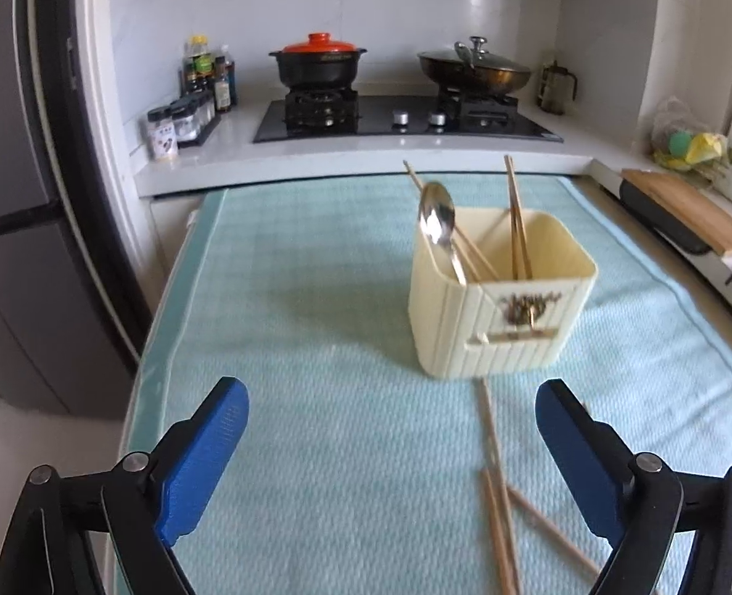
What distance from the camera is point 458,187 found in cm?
69.0

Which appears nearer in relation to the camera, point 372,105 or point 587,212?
point 587,212

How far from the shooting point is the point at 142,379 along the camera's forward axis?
0.355 metres

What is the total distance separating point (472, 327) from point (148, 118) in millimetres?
727

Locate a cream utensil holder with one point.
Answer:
(501, 301)

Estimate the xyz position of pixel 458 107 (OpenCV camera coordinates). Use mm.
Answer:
(237, -495, 885)

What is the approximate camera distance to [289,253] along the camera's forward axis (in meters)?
0.534

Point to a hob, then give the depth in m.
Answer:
(406,119), 0.787 m

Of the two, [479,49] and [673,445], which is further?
[479,49]

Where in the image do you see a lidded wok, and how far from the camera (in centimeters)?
(477, 70), 75.6 centimeters

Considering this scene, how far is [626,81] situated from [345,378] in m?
1.100

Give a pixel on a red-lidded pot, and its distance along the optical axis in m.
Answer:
(319, 60), 0.759 m

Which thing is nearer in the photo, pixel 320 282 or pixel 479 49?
pixel 320 282

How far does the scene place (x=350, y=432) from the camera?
32.8 cm

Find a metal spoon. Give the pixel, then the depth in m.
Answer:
(438, 227), 0.361 m

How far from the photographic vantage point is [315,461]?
30.6 centimetres

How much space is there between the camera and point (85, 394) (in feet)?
3.130

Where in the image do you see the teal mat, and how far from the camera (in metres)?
[332, 363], 0.386 metres

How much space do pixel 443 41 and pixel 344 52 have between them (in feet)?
1.601

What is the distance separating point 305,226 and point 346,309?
20.2cm

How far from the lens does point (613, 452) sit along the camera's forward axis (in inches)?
2.74

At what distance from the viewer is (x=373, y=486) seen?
0.289 metres

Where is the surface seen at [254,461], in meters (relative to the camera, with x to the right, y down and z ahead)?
(-0.099, 0.144, 0.303)
